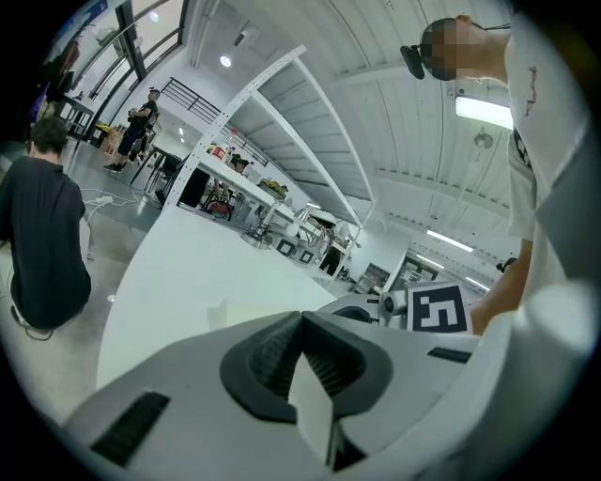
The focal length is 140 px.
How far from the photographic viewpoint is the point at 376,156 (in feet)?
7.334

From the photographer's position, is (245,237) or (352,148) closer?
(245,237)

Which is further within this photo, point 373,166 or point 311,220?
point 373,166

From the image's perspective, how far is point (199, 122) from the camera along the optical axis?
380.5 centimetres

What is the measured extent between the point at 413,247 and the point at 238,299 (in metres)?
6.366

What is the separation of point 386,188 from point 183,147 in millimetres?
7538

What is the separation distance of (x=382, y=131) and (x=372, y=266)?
4409 millimetres

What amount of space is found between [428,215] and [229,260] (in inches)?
166.56

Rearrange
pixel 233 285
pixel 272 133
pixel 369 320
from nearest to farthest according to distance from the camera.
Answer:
pixel 369 320, pixel 233 285, pixel 272 133

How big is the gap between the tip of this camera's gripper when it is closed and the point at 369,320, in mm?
103

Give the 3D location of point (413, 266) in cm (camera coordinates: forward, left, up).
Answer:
(482.2, -468.8, -110.2)

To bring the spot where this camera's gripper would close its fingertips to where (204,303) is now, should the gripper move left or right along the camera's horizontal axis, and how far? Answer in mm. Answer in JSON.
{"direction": "left", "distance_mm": 143}

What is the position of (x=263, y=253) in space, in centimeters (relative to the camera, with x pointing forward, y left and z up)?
(62.5, 16.0, -6.2)

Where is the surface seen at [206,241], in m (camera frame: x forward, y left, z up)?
(0.378, 0.275, -0.007)

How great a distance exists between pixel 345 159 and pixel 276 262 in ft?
4.311

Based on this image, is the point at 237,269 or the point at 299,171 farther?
the point at 299,171

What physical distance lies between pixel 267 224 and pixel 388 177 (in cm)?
279.4

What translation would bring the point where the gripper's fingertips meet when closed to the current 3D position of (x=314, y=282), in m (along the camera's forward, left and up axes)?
(0.489, -0.058, -0.133)

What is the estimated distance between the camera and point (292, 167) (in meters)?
1.254

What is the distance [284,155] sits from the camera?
42.90 inches

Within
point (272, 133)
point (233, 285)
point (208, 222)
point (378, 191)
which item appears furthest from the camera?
point (378, 191)

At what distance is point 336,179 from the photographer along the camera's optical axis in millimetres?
1875

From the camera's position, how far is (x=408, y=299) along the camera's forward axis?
4.87 inches

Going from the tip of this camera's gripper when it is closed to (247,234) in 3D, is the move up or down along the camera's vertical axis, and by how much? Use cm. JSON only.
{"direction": "up", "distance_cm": 7.8}

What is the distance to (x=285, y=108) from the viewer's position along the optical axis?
39.46 inches

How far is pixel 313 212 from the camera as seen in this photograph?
1.360 m

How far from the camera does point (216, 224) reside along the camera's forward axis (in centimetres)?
63.6
